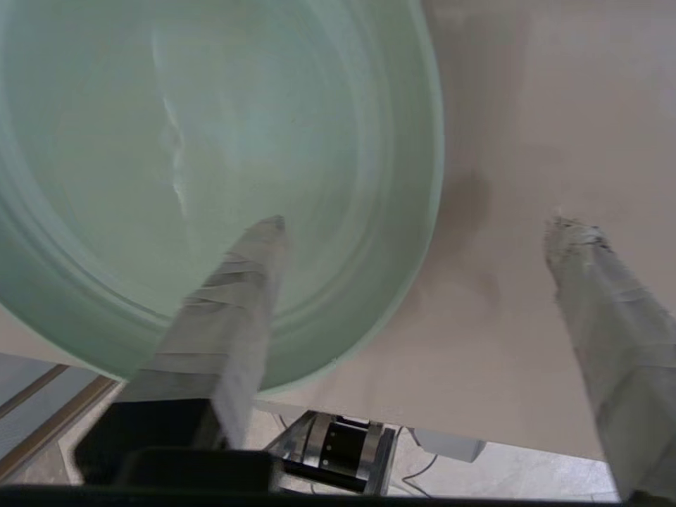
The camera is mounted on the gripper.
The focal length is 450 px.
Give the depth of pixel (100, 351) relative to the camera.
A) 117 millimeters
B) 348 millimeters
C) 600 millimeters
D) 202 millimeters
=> D
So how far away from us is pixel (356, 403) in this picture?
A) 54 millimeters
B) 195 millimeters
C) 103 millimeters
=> B
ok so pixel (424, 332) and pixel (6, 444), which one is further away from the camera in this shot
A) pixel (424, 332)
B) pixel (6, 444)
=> B
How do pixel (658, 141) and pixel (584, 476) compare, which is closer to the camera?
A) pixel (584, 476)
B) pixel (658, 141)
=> B
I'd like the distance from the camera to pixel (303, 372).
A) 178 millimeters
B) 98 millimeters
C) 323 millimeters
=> A
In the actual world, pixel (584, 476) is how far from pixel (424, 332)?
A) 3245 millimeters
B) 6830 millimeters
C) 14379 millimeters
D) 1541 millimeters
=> D
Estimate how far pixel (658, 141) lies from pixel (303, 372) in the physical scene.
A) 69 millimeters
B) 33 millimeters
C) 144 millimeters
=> C
